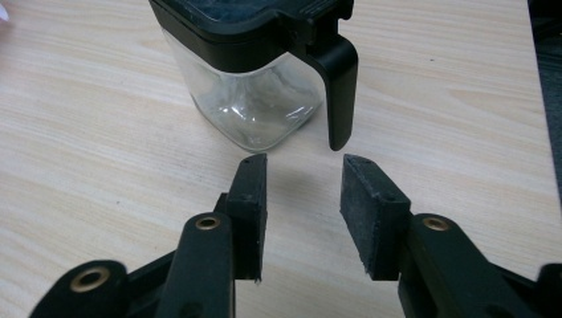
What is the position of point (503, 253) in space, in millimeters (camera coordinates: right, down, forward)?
(111, 47, 142)

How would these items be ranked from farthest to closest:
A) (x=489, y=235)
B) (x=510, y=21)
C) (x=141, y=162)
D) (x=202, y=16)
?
(x=510, y=21)
(x=141, y=162)
(x=489, y=235)
(x=202, y=16)

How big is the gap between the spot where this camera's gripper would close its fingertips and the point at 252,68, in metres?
0.051

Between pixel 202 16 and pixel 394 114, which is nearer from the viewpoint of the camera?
pixel 202 16

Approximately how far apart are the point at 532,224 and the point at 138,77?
0.267 metres

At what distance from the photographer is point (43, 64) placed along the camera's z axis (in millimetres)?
232

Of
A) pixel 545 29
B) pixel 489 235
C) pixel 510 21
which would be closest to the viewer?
pixel 489 235

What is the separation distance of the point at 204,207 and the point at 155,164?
4.5 cm

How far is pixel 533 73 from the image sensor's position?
202mm

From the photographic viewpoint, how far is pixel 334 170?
0.562ft

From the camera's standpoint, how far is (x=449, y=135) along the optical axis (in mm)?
179

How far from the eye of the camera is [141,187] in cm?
17.0

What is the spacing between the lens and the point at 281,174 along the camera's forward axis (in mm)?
171

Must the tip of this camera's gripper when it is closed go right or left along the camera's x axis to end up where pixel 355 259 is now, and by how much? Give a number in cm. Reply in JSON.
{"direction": "right", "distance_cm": 2.9}

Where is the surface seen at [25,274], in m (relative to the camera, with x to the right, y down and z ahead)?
(-0.131, 0.059, 0.148)

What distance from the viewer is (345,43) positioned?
0.381 feet

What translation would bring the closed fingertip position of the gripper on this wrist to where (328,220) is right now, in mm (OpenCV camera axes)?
(17, 25, 43)

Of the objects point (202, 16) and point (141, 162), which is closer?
point (202, 16)

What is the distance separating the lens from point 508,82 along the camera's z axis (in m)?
0.199

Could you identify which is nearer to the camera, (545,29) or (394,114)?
(394,114)

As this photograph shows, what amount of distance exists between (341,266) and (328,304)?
0.061 feet

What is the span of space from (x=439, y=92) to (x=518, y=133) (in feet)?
0.174

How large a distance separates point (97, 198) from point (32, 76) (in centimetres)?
13.7

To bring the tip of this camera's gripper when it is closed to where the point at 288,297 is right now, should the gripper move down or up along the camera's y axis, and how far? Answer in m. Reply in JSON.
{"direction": "down", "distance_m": 0.058}

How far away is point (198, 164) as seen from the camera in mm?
176

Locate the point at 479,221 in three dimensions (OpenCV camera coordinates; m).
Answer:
(0.105, 0.033, 0.151)

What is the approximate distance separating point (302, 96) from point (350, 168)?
0.113 meters
